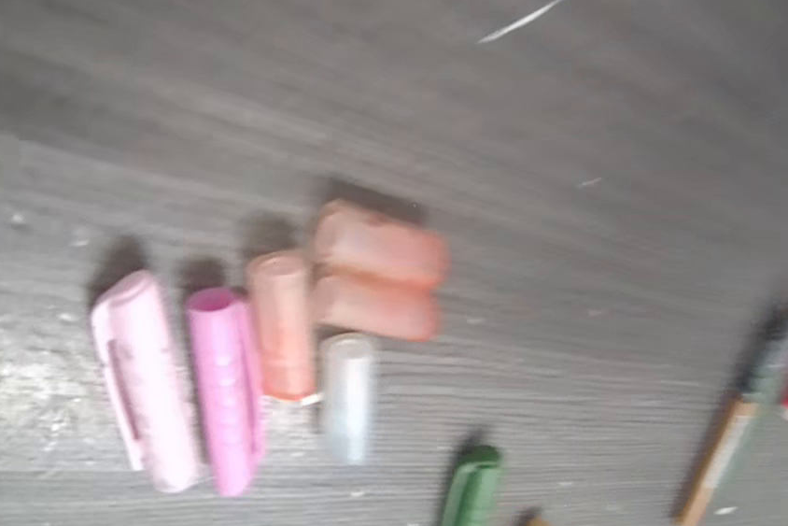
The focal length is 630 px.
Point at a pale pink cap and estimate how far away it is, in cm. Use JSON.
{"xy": [131, 332], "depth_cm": 14.6}
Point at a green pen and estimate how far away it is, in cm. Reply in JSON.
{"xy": [473, 488], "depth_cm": 23.5}
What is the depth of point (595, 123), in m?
0.201
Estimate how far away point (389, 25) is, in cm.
15.6
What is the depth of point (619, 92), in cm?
20.0
